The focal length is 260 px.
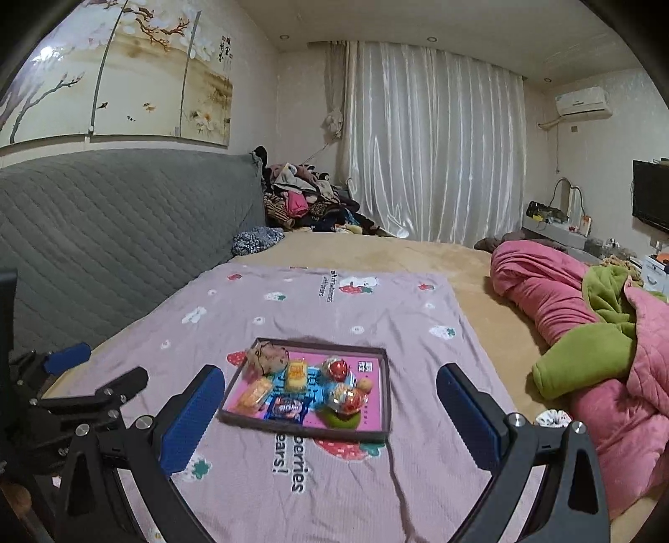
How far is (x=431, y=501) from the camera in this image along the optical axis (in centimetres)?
25.4

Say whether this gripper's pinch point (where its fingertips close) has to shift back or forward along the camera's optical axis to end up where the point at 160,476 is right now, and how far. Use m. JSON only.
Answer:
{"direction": "back", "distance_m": 0.087}

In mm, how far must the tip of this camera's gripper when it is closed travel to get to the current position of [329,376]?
382

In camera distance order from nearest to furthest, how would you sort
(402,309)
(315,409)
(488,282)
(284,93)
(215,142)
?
1. (315,409)
2. (402,309)
3. (488,282)
4. (215,142)
5. (284,93)

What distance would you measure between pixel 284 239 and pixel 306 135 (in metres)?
1.59

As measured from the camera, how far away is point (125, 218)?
2.101 feet

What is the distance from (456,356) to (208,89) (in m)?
1.95

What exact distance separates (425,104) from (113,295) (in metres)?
2.99

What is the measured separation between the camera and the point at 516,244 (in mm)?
810

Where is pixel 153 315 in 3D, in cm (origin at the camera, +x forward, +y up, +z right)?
(67.1, -7.5, -56.8)

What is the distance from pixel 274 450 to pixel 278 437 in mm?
27

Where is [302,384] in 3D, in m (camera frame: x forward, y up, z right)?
(0.468, -0.178, -0.057)

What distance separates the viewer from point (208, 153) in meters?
1.27

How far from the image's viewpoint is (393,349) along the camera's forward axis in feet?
1.97

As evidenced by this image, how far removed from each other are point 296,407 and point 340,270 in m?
0.71

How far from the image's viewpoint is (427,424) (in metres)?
0.40

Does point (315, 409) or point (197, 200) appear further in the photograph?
point (197, 200)

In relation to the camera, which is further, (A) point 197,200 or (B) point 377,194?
(B) point 377,194

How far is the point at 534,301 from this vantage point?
0.66 m

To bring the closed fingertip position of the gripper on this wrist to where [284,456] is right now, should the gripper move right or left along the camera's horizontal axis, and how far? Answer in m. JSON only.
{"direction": "left", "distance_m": 0.078}

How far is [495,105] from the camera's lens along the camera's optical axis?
1.89 m

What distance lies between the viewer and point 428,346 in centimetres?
60.4

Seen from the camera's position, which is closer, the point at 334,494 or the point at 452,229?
the point at 334,494

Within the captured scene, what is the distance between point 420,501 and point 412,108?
9.690ft

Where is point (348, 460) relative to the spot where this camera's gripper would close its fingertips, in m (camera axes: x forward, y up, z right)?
(0.213, -0.231, 0.026)

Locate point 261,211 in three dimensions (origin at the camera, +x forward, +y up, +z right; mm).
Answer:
(1773, 587, -517)

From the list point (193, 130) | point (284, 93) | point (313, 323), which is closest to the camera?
point (313, 323)
